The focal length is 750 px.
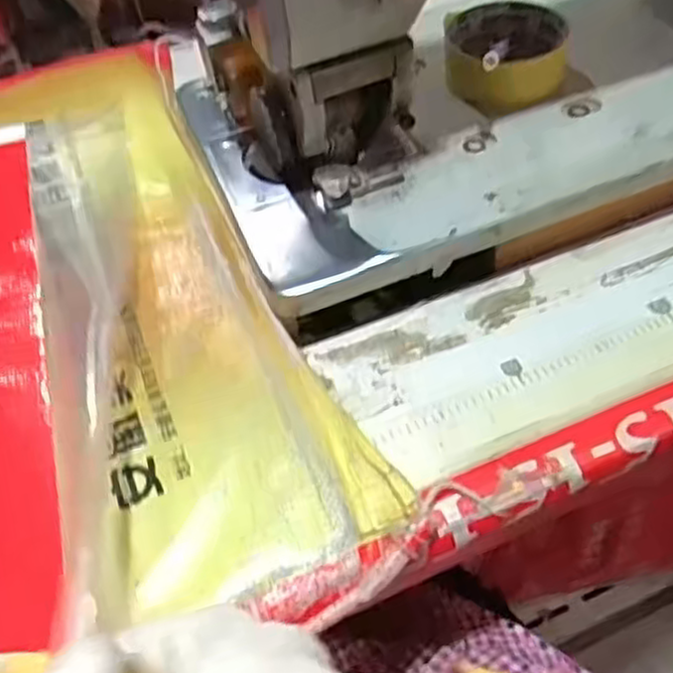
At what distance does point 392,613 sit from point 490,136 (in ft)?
1.098

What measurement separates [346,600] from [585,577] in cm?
50.2

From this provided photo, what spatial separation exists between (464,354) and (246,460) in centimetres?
14.2

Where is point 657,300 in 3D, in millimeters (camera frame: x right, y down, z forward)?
(192, -21, 444)

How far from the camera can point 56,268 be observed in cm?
45.9

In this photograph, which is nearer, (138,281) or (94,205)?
(138,281)

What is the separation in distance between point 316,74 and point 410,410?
0.618 feet

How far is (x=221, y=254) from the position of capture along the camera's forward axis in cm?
45.7

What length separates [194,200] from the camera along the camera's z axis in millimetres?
490

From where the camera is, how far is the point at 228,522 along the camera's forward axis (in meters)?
0.353

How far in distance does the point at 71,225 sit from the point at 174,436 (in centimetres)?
18.1

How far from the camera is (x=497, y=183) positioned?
446mm

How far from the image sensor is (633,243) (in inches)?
18.86

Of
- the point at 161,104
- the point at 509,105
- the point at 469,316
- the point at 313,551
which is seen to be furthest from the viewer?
the point at 161,104

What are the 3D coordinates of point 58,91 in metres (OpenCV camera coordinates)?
(-0.218, -0.192, 0.603)

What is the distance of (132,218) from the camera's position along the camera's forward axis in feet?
1.592

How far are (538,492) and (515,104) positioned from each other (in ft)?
0.861

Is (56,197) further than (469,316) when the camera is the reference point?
Yes

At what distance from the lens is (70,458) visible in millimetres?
373

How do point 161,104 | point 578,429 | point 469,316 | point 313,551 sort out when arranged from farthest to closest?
point 161,104, point 469,316, point 578,429, point 313,551

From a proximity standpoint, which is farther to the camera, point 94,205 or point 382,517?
point 94,205

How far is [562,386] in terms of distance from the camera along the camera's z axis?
410 mm

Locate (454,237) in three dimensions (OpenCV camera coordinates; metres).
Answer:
(0.066, -0.055, 0.424)
